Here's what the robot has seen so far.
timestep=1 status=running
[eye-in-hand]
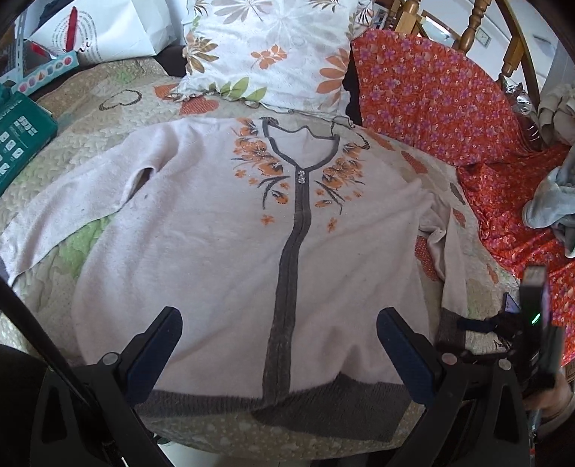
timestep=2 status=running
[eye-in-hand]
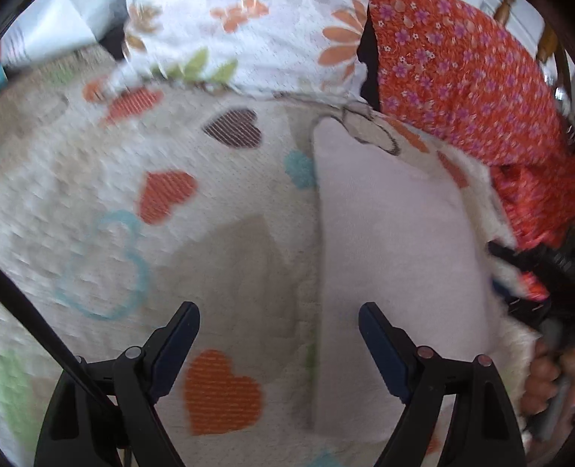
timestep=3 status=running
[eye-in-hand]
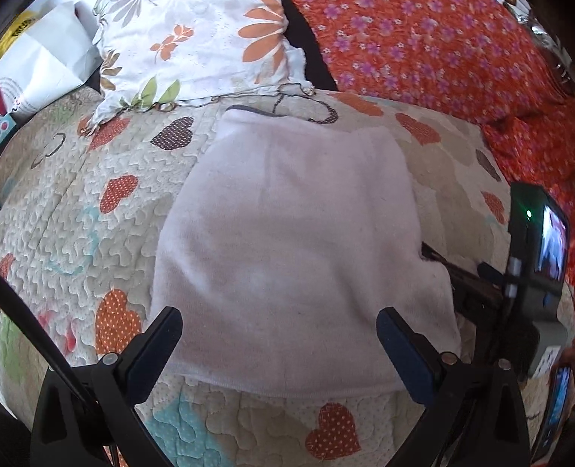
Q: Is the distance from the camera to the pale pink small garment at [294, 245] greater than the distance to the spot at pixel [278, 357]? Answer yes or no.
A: Yes.
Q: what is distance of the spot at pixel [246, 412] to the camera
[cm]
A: 11.9
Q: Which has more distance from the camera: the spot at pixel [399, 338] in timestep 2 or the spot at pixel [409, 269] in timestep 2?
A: spot at pixel [409, 269] in timestep 2
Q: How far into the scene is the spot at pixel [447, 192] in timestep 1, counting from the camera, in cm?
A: 50.7
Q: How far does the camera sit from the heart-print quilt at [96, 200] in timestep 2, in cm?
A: 15.9
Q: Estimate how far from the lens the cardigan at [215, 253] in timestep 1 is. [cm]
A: 22.7
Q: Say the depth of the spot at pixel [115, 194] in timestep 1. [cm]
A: 23.3
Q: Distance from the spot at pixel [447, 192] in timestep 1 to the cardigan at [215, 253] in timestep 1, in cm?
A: 59.2
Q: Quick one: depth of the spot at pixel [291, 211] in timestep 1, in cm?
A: 29.5
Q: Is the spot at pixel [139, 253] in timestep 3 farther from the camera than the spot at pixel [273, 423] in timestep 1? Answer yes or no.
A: Yes.
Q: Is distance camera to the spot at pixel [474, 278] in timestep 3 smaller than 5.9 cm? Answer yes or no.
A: No.
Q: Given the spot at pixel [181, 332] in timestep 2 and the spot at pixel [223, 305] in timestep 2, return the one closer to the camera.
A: spot at pixel [181, 332] in timestep 2
